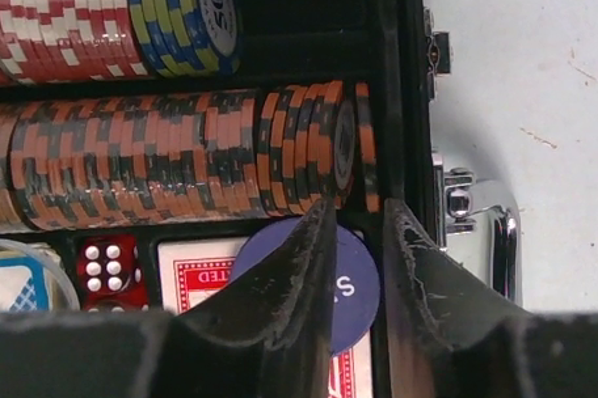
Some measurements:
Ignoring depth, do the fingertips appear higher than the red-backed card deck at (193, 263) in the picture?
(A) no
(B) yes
(B)
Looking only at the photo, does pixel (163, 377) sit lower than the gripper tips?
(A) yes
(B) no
(A)
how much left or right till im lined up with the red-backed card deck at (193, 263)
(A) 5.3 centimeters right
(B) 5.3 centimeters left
(B)
